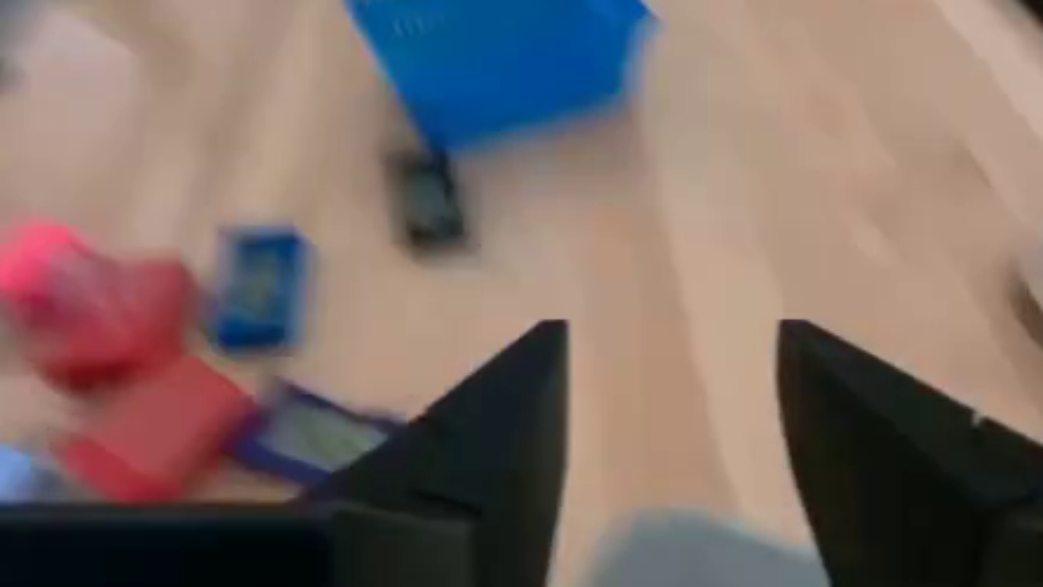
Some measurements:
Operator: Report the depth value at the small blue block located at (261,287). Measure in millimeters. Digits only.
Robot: 349
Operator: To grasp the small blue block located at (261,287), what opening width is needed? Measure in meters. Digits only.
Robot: 0.038
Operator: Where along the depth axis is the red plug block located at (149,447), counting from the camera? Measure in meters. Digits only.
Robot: 0.276
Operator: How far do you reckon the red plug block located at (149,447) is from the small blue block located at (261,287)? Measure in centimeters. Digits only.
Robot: 9.1
